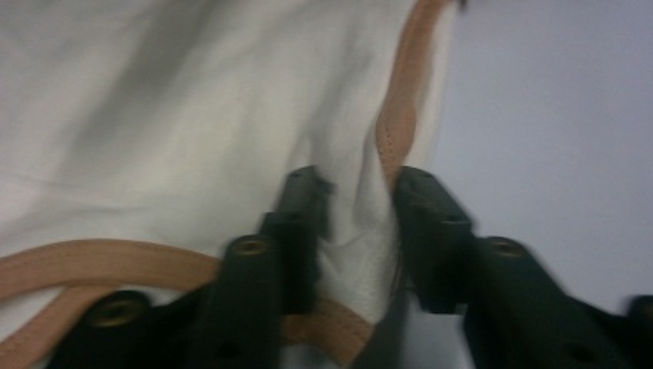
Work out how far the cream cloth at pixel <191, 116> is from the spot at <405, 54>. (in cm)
7.8
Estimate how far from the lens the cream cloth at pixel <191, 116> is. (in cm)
11.2
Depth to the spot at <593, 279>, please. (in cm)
9.5
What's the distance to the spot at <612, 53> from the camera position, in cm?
12.9
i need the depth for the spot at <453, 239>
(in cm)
7.1
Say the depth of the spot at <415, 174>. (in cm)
9.3
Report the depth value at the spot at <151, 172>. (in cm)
10.1
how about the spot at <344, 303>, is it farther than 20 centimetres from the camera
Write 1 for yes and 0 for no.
0
